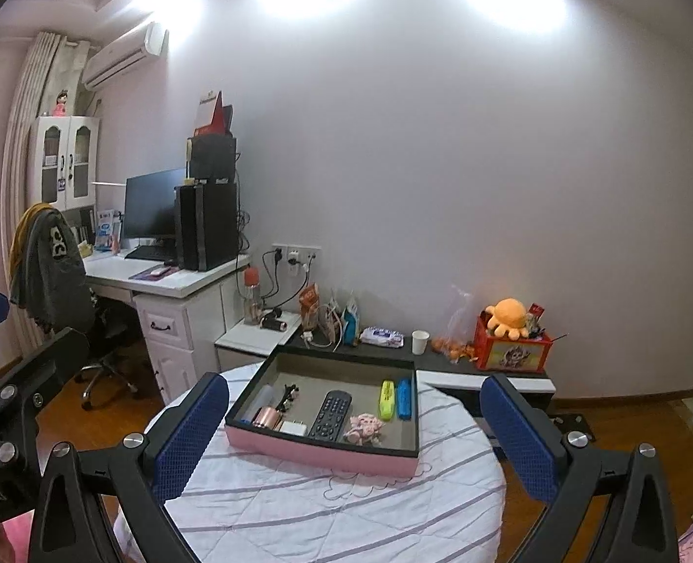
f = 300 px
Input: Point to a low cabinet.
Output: (452,380)
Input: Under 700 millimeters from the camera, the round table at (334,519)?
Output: Yes.
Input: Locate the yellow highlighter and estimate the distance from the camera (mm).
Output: (387,399), 504 millimeters
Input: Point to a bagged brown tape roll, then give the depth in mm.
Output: No bagged brown tape roll visible.
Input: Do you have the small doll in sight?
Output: Yes.
